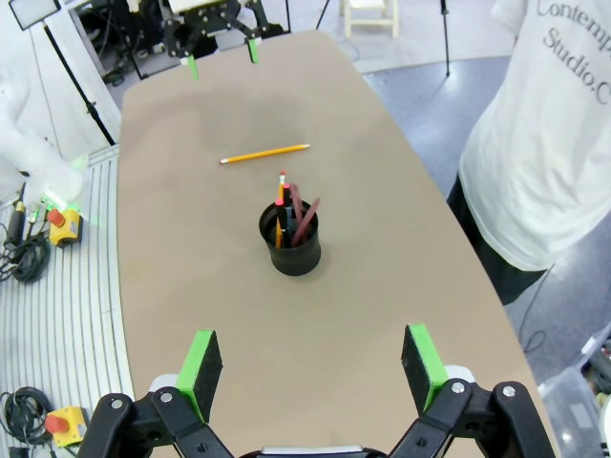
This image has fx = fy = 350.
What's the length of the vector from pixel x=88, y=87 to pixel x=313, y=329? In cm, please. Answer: roughly 195.9 cm
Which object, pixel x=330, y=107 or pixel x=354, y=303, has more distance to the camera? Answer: Pixel x=330, y=107, by depth.
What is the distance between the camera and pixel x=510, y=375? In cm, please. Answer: 43.7 cm or so.
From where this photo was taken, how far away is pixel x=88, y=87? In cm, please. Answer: Depth: 160.0 cm.
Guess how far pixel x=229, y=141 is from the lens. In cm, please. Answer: That's 69.5 cm.
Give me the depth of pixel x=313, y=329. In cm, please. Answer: It's about 50.3 cm away.
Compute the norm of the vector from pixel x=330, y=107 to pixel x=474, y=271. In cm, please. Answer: Around 45.4 cm.
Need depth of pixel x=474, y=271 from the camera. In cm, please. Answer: It's 52.2 cm away.
